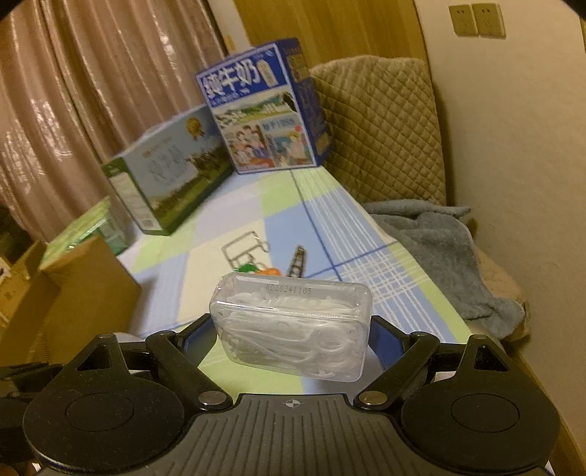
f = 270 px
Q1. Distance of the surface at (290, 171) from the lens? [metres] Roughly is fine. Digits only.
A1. 0.59

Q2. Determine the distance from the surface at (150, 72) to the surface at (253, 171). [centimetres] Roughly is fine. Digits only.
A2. 106

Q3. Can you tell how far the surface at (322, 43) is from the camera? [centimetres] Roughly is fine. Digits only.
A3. 53

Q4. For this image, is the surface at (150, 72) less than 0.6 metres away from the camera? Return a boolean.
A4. False

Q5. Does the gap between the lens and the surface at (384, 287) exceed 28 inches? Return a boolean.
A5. False

